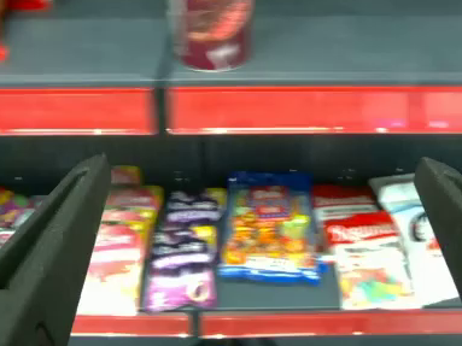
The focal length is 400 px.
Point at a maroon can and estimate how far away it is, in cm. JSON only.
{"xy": [208, 12], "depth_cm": 31.1}
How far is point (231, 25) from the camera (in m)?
0.322
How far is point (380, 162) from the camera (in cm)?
79.7
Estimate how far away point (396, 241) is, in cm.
66.7
